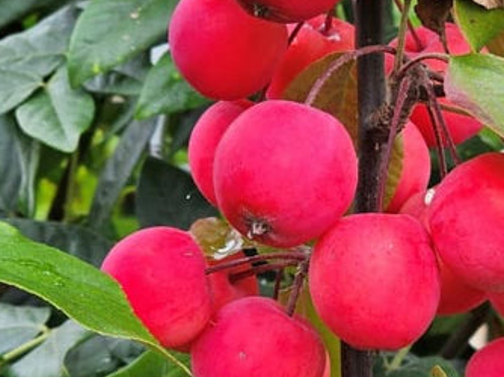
Depth to the red crabapple located at x=284, y=172, please. Measure in cm. Just the number.
=> 53.0
How far off is the spot at pixel x=215, y=335 from whoever took this picture? Measure in cm. Just the number.
=> 58.0
What's the distance from my viewpoint to the spot at pixel x=233, y=44? Measure in cm. Just the number.
=> 58.6
What is the depth value of the spot at pixel x=347, y=299? Measure in cm. Just the number.
=> 53.3
How far is the spot at pixel x=124, y=264 from me, looking through this camera? Measure in cm. Just the number.
=> 57.7
I need the actual distance from the red crabapple located at x=284, y=172 to the spot at pixel x=215, y=335, not the on-screen one. Measure in cm. Just the number.
=> 6.9
How far do you reckon the spot at pixel x=124, y=264 is from the spot at pixel x=233, y=44? Measure in cm. Just the number.
=> 6.7
